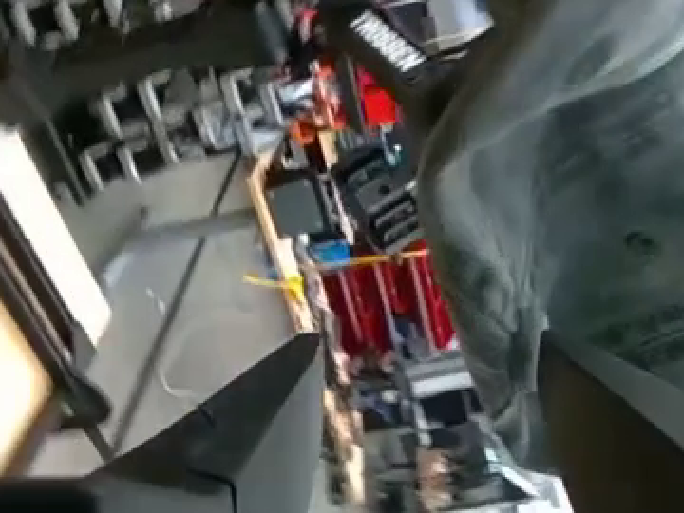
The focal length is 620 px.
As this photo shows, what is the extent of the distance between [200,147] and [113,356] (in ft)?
3.150

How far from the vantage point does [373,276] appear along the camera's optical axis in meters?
5.780

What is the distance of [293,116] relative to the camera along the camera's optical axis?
2.326m

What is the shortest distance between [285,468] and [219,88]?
234.3cm

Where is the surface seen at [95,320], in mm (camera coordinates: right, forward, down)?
(-362, 921, 94)

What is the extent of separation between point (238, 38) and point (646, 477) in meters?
0.573

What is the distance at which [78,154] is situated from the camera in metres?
2.332

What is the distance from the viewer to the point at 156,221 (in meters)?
3.238

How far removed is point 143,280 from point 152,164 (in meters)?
0.814

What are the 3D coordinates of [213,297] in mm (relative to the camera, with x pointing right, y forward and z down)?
(-797, 3881, 255)

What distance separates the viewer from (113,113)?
2295 millimetres

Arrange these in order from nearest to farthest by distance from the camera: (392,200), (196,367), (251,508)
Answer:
(251,508), (392,200), (196,367)

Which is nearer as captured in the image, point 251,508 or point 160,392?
point 251,508

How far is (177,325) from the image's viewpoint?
329.7 cm

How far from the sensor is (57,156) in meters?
2.298

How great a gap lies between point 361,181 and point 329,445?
9.430ft

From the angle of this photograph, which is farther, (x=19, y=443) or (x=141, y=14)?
(x=141, y=14)

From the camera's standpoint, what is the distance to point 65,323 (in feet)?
2.696

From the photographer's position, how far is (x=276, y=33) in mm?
576

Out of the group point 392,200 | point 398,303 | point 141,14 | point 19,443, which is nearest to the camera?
point 392,200

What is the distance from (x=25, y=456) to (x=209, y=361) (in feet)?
9.808

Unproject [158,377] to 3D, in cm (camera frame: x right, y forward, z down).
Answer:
(-87.0, 296.4, 57.4)

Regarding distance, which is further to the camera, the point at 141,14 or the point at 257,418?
the point at 141,14
